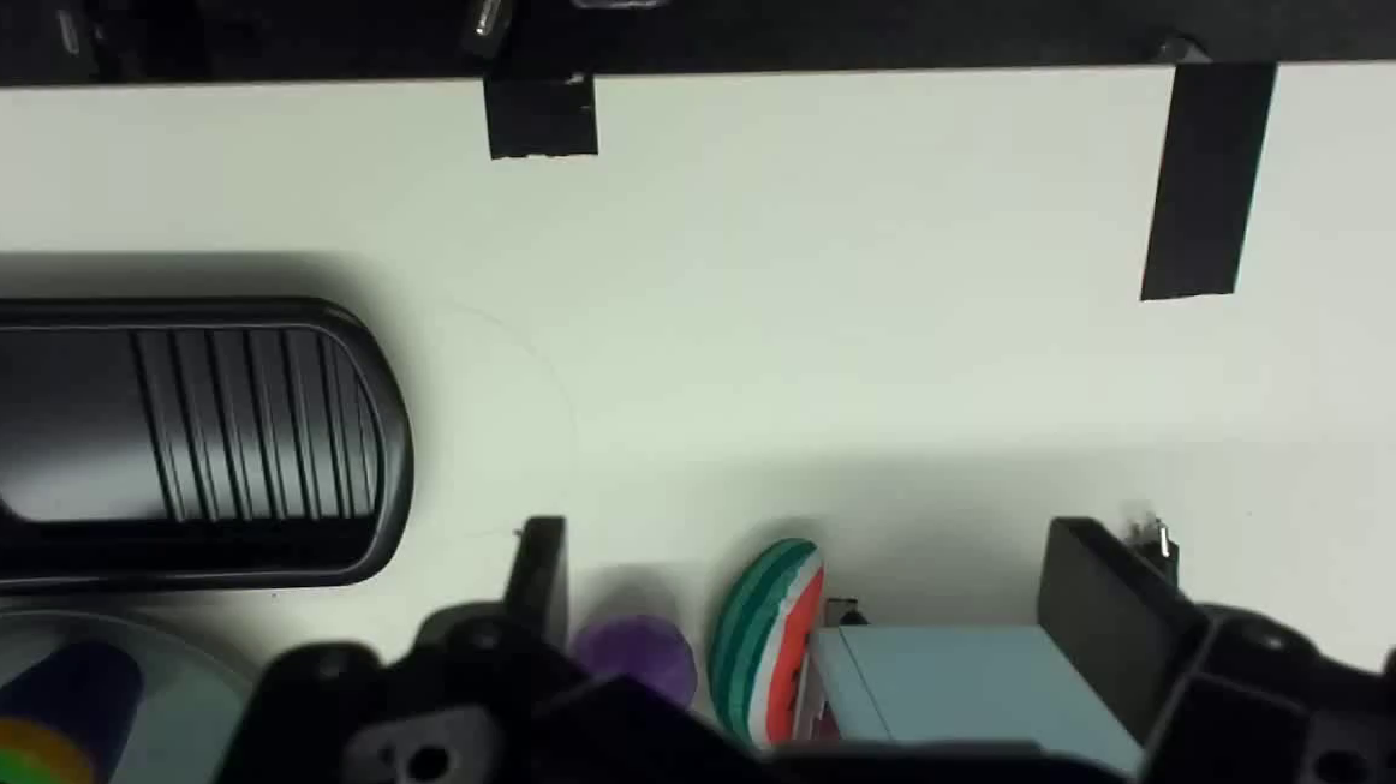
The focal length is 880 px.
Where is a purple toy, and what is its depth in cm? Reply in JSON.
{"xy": [634, 646], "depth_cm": 46.6}
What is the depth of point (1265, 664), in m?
0.109
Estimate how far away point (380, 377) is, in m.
0.422
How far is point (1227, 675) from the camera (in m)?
0.103
